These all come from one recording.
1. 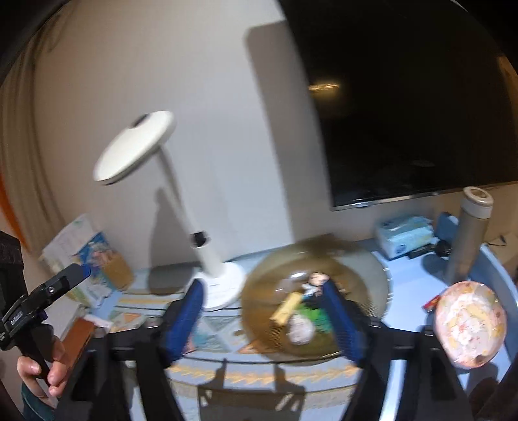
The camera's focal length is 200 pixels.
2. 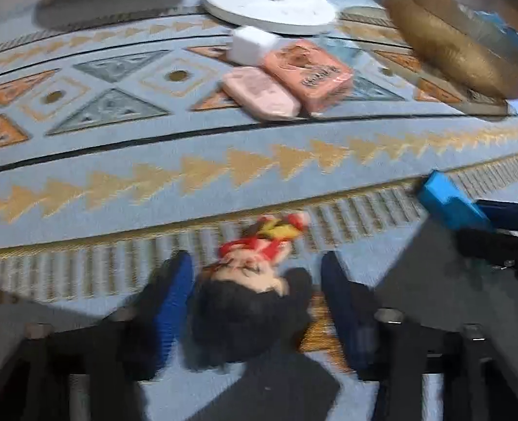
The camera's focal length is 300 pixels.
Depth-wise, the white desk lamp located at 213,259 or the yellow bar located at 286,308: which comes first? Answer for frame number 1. The yellow bar
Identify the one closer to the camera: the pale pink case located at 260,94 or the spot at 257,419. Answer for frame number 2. The spot at 257,419
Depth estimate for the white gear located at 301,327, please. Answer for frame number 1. 0.295 m
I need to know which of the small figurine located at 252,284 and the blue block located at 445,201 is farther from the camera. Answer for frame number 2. The blue block
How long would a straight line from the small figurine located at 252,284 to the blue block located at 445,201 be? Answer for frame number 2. 0.135 m
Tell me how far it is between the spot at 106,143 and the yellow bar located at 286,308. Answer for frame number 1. 0.633 m
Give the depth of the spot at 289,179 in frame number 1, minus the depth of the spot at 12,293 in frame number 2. 0.330 m
